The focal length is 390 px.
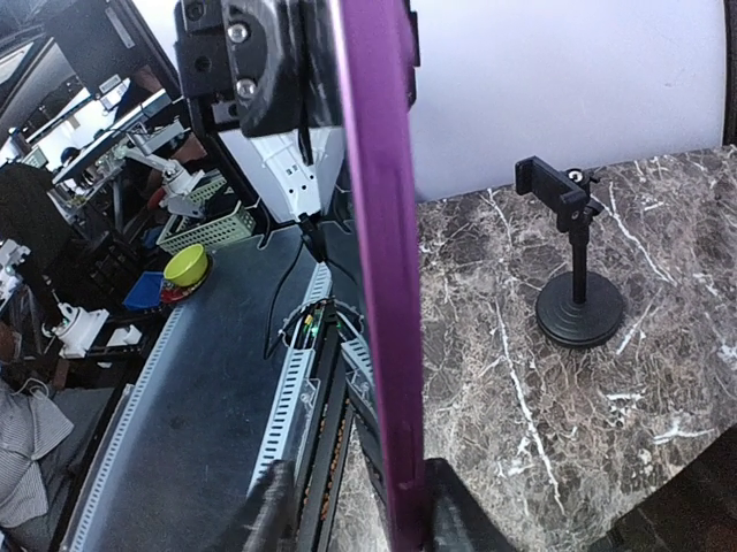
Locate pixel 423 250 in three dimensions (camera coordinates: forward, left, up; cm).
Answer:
(63.0, -10.5, 4.4)

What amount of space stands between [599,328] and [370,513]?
1.071 feet

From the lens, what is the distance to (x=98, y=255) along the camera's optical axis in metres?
2.297

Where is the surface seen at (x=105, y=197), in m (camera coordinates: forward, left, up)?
(3.240, 2.443, 0.777)

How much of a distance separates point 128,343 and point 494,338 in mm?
780

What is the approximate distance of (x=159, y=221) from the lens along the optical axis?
3630mm

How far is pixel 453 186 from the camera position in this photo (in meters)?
0.737

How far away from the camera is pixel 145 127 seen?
0.788 metres

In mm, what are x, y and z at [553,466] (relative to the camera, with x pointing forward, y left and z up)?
(328, -193, -187)

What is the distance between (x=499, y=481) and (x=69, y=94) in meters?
4.702

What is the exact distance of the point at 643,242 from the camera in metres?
0.449

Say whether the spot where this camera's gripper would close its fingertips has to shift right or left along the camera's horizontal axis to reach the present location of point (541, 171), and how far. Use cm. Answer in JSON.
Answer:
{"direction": "right", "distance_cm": 15.7}

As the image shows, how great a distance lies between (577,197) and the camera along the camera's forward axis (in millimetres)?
273

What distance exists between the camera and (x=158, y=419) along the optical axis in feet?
1.975

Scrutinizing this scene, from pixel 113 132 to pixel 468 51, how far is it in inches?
29.53

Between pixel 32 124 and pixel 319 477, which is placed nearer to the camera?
pixel 319 477

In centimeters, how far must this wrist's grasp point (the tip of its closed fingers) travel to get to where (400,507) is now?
2.2

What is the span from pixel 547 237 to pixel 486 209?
130 mm

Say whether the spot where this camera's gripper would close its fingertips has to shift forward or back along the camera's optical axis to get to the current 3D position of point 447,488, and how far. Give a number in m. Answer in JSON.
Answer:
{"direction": "back", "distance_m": 0.018}

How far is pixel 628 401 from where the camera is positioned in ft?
1.089

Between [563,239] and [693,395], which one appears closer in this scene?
[693,395]

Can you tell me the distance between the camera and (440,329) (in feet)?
1.666

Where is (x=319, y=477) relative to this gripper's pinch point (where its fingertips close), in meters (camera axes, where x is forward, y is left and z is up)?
(0.333, 0.046, -0.186)

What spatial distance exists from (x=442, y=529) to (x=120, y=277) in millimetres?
3246

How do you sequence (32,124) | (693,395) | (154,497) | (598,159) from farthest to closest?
1. (32,124)
2. (598,159)
3. (154,497)
4. (693,395)

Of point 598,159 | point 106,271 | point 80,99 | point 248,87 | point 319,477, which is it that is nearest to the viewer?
point 248,87

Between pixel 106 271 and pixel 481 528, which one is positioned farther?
pixel 106 271
